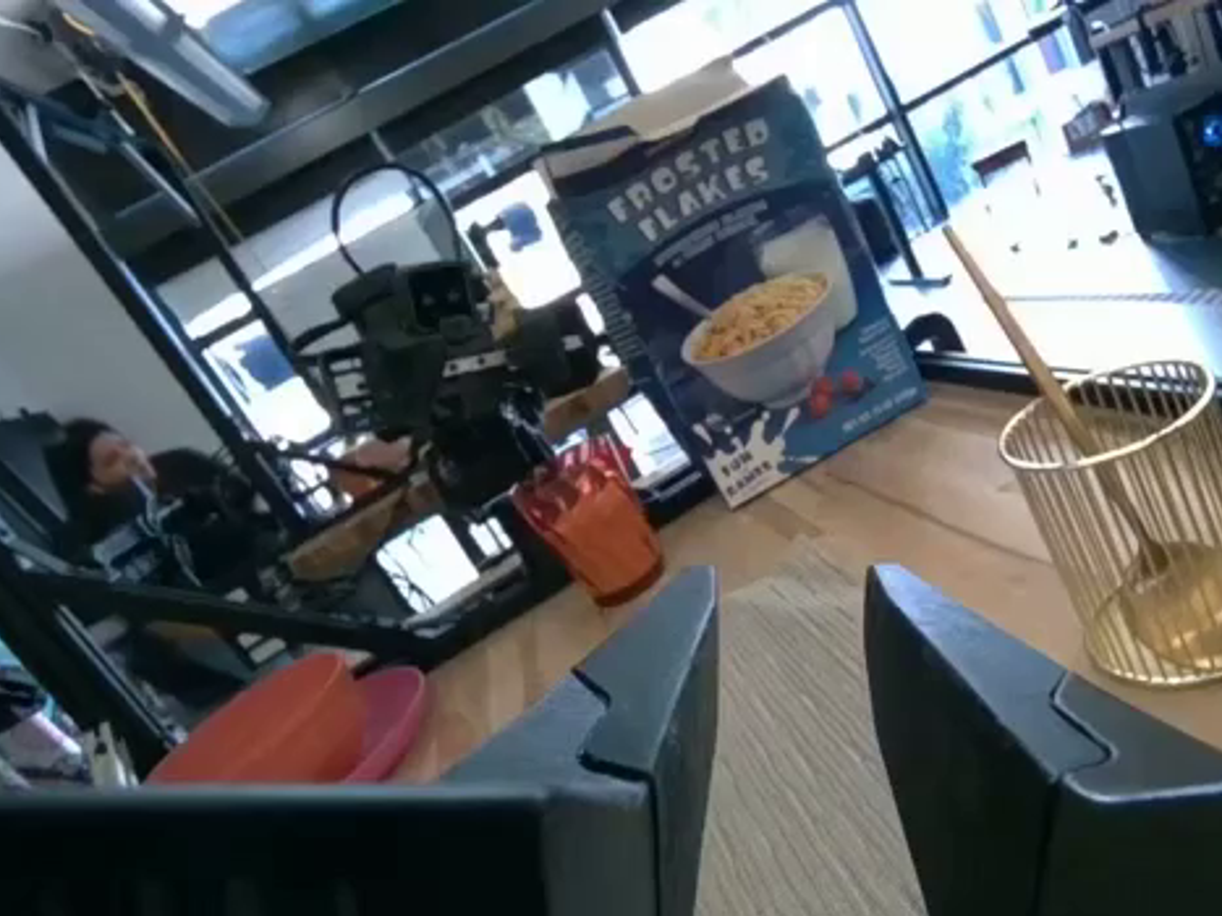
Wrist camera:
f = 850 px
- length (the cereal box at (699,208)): 34.4 cm.
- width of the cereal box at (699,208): 23.9 cm.
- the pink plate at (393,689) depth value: 70.5 cm.
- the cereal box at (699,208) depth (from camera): 71.3 cm.
